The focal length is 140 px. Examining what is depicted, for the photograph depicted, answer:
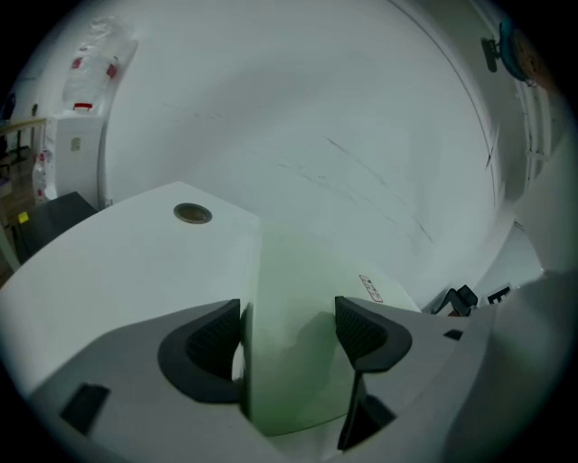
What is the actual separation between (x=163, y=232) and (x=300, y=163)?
46.0 centimetres

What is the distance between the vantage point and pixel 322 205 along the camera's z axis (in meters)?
0.548

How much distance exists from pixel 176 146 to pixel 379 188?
861 mm

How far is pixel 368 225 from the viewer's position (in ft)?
1.995

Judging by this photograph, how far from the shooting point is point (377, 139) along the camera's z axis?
428 millimetres

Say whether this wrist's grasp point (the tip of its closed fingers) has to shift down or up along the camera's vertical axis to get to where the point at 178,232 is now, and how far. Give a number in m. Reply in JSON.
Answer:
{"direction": "up", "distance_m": 0.053}

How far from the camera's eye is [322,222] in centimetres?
58.5

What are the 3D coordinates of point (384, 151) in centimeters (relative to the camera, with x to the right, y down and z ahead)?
(39.5, -33.7, 45.0)

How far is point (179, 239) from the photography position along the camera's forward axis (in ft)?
0.517

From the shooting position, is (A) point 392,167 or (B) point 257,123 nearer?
(B) point 257,123

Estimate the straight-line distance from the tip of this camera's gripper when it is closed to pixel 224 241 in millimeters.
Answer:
151

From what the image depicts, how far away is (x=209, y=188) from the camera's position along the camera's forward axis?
0.479 metres

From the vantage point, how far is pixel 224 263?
0.556 feet

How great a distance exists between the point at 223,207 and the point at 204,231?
11.4cm

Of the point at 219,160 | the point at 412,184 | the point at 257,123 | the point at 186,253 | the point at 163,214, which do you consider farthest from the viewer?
the point at 412,184

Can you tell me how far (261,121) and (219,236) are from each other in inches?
16.83

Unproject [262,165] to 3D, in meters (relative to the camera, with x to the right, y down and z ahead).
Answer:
(-0.097, -0.244, 0.460)

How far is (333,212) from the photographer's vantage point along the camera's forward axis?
56.7 centimetres

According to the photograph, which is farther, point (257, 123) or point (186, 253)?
point (257, 123)

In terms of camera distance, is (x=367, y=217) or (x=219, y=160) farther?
(x=367, y=217)

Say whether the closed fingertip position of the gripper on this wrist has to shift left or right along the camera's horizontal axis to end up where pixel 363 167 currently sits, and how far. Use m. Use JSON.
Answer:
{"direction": "right", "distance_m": 0.293}

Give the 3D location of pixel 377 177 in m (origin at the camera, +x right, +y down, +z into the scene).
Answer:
(0.376, -0.234, 0.502)

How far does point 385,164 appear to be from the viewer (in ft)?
1.560

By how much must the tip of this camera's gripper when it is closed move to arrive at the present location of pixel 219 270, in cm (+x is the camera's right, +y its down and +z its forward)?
(-9.5, -0.5, 4.6)

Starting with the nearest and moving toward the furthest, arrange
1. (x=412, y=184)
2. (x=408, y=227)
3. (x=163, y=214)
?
(x=163, y=214) < (x=412, y=184) < (x=408, y=227)

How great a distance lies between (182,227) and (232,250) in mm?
86

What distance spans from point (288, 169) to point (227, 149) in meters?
0.237
